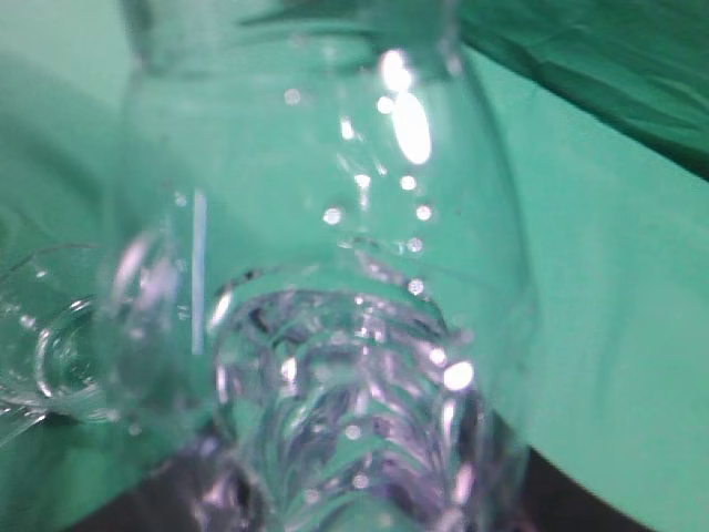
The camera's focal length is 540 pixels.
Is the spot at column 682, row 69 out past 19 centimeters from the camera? yes
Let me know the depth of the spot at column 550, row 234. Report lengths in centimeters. 41.0 centimeters
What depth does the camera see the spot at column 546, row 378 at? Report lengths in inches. 14.1 inches
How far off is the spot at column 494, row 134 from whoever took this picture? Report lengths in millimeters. 453 millimeters
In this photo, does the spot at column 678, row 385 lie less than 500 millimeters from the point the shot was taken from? yes
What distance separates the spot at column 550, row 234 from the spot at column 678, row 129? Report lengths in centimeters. 14.5 centimeters
